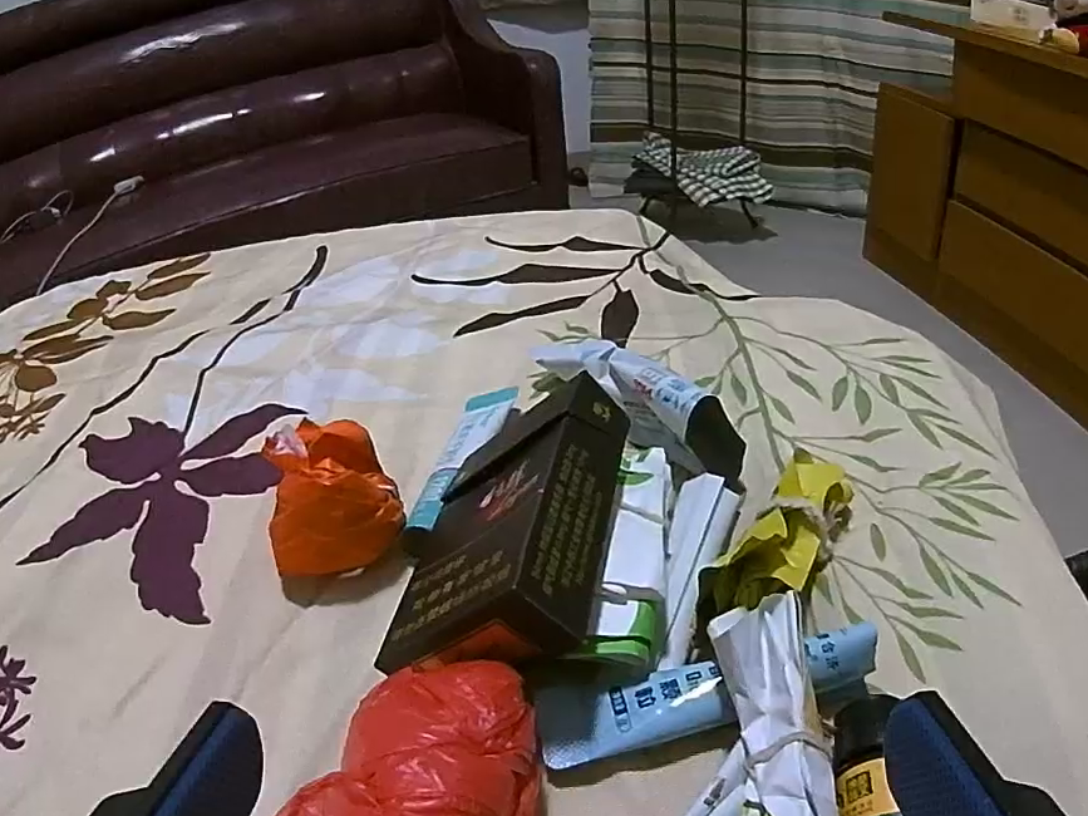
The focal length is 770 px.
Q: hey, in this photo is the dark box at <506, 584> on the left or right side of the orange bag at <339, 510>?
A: right
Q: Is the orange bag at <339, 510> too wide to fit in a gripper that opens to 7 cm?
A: No.
